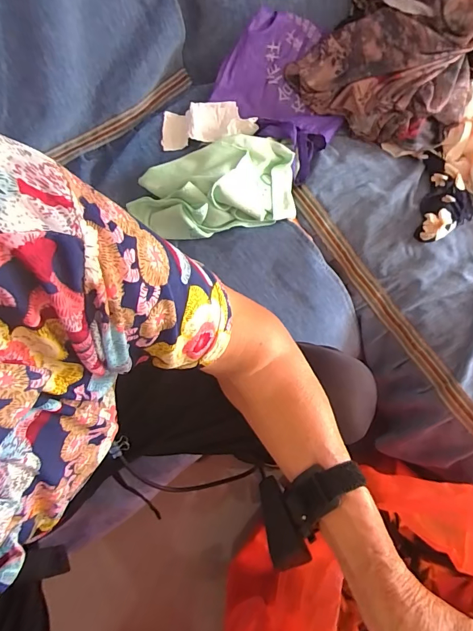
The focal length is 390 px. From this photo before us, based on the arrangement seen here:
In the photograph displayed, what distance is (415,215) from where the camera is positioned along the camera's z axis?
0.58 metres

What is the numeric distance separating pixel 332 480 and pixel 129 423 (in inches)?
9.20

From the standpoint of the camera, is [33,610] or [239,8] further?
[239,8]

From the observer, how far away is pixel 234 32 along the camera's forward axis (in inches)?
25.02

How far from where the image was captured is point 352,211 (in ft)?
1.92

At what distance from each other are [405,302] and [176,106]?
47.9cm

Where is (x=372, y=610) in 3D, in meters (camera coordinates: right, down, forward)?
(0.096, 0.208, 0.273)

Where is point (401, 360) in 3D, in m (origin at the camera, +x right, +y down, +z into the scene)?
(0.233, 0.064, 0.545)

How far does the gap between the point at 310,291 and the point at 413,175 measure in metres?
0.25

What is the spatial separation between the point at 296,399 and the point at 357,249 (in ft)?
1.02

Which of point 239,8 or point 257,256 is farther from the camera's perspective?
point 239,8

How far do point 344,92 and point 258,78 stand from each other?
0.457ft

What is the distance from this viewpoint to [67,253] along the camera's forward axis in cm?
17.4

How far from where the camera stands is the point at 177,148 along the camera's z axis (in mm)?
636

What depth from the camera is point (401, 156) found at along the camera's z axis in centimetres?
62.6

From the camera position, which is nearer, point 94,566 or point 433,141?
point 433,141

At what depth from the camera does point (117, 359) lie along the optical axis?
0.24 m

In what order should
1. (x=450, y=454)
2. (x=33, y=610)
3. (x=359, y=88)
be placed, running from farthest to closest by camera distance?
(x=359, y=88)
(x=450, y=454)
(x=33, y=610)

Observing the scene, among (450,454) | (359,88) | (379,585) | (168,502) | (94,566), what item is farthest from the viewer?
(168,502)

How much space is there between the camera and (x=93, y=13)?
0.56 m

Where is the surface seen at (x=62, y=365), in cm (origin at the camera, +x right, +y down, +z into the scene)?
(-10.2, 3.0, 22.7)

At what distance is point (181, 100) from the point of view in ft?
2.10

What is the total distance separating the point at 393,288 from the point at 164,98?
19.58 inches
